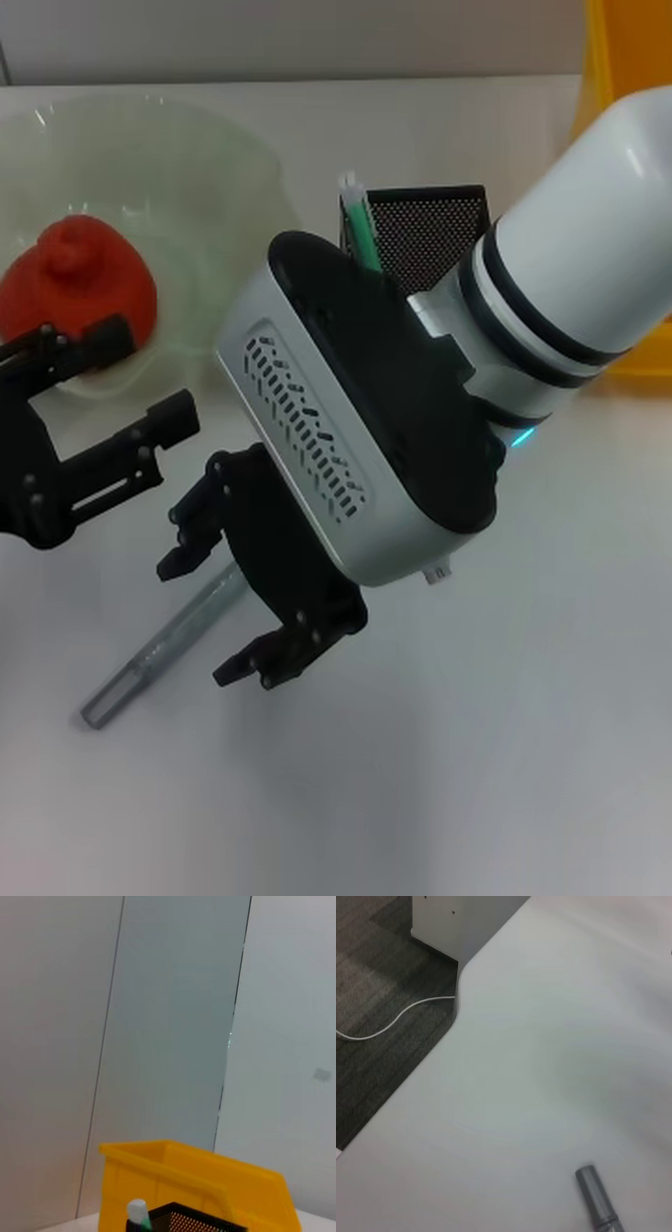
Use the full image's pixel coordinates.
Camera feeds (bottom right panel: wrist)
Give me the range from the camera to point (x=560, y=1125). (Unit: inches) 10.8 inches
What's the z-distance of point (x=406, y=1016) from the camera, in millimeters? 1239 millimeters
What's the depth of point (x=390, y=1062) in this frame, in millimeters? 1148 millimeters
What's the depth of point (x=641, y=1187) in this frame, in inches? 10.2 inches
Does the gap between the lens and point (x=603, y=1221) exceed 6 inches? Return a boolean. True
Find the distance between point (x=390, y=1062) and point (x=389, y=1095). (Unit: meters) 0.101 meters
